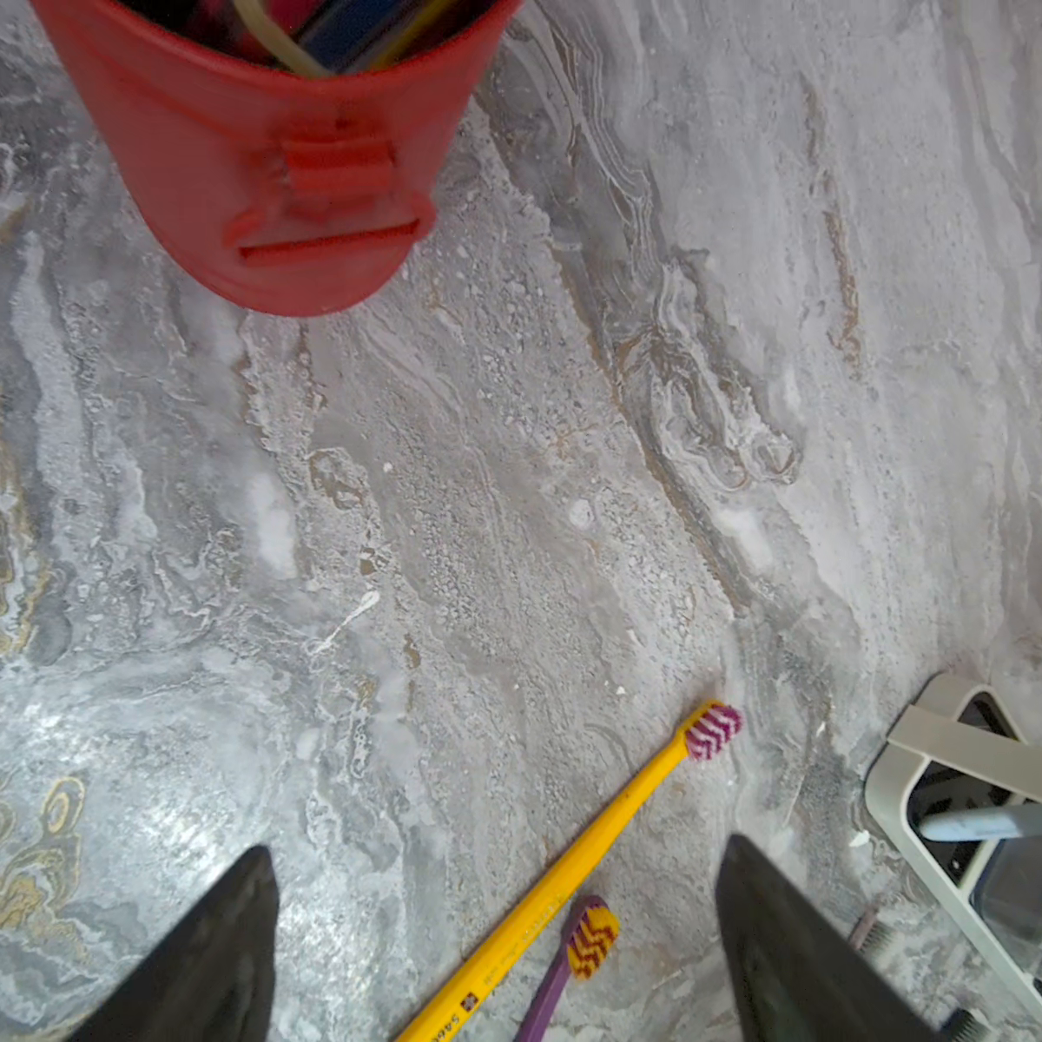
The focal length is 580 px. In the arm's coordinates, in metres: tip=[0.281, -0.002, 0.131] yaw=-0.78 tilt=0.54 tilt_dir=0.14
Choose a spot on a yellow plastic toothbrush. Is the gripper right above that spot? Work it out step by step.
Yellow plastic toothbrush: at (712, 725)
Spot straight below the gripper: (384, 672)
Offset right in the picture ≈ 0.130 m
Offset up in the picture ≈ -0.030 m
Picture right, in the arm's axes = (cos(yaw), sin(yaw)) = (cos(-0.78), sin(-0.78)) = (0.711, -0.703)
Picture up, in the arm's axes = (-sin(yaw), cos(yaw)) = (0.703, 0.711)
Move = offset right × picture right + offset up × picture up = 0.130 × (0.711, -0.703) + (-0.030) × (0.703, 0.711) = (0.071, -0.113) m
Goal = tip + move = (0.281, -0.002) + (0.071, -0.113) = (0.352, -0.115) m
Distance to move = √(0.071² + (-0.113)²) = 0.133 m
Lined up (within 0.02 m)? 0.133 ≥ 0.02, so no
